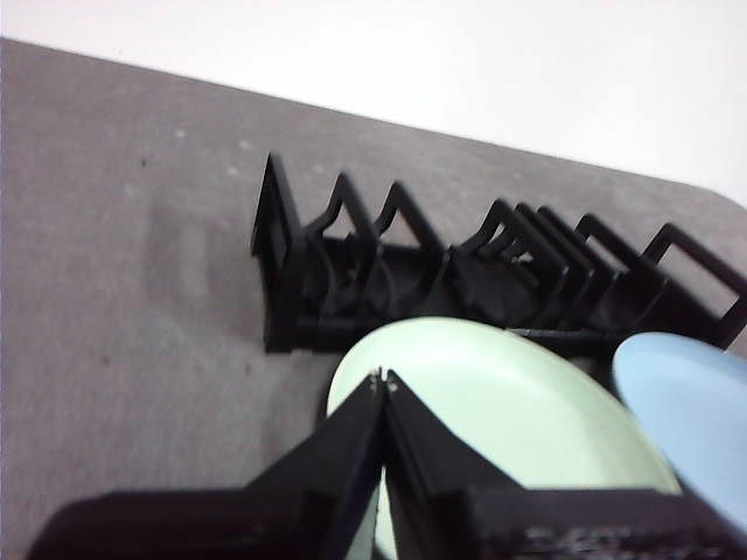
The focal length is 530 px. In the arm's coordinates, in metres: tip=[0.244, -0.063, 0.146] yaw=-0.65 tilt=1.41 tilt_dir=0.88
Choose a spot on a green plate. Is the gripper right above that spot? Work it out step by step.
Green plate: pixel (515, 410)
Where the gripper would land: below the image
Error right in the image ≈ 0.127 m
Error up in the image ≈ 0.155 m
Image right, in the arm's axes = (cos(yaw), sin(yaw)) = (cos(-0.65), sin(-0.65)) = (0.796, -0.605)
Image up, in the arm's axes = (-sin(yaw), cos(yaw)) = (0.605, 0.796)
Move = error right × image right + error up × image up = 0.127 × (0.796, -0.605) + 0.155 × (0.605, 0.796) = (0.195, 0.047) m
Goal = tip + move = (0.244, -0.063) + (0.195, 0.047) = (0.439, -0.016) m
Distance to move = √(0.195² + 0.047²) = 0.201 m
Lined up (within 0.02 m)? 0.201 ≥ 0.02, so no
